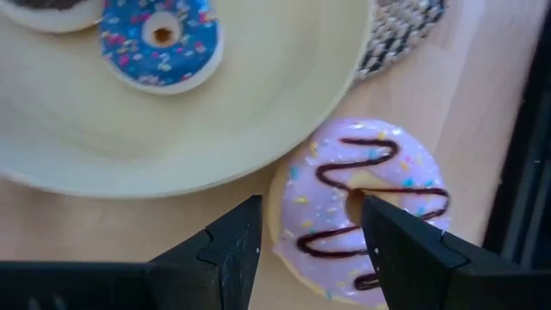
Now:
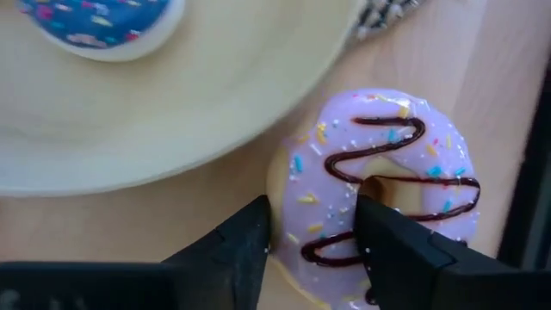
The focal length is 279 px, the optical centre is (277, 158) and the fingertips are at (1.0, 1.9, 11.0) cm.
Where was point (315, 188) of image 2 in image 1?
[307, 191]
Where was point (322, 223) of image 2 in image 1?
[312, 220]
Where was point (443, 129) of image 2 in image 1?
[414, 150]
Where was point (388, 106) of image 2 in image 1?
[369, 130]
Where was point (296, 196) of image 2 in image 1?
[292, 198]
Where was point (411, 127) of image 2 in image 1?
[388, 147]
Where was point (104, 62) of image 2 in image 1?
[159, 95]
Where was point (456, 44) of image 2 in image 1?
[439, 83]
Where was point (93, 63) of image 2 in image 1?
[150, 96]
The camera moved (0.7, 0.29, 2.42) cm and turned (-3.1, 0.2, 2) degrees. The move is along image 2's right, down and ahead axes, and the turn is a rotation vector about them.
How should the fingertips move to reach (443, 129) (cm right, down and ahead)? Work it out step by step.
In image 1: (414, 150)
Lens distortion: too large to triangulate
Depth: about 10.5 cm
Right of the camera = (x - centre x) * depth / focal length = (443 - 277) * 10.5 / 279 = 6.2 cm
Down from the camera = (y - centre y) * depth / focal length = (129 - 158) * 10.5 / 279 = -1.1 cm
From the fingertips = (right, down, depth) - fingertips = (6.2, -1.1, 10.5) - (1.0, 1.9, 11.0) = (5.2, -3.0, -0.5) cm
Between the fingers? no
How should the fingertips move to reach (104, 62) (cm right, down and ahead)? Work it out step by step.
In image 1: (159, 95)
Lens distortion: small
Without the rotation = (159, 95) rotated by (3.1, -0.2, -2) degrees = (154, 83)
Shift in x = 154 - 104 = 50 px
Pixels from centre = 154 - 277 = -123 px
Depth = (focal length * move right - pixels from centre * move ahead) / shift = (279 * 0.7 - (-123) * 2.42) / 50 = (195.3 - (-297.66)) / 50 = 492.96 / 50 = 9.9 cm
Right of the camera = (x - centre x) * depth / focal length = (104 - 277) * 9.9 / 279 = -6.1 cm
Down from the camera = (y - centre y) * depth / focal length = (62 - 158) * 9.9 / 279 = -3.4 cm
From the fingertips = (right, down, depth) - fingertips = (-6.1, -3.4, 9.9) - (1.0, 1.9, 11.0) = (-7.1, -5.3, -1.1) cm
Between the fingers? no
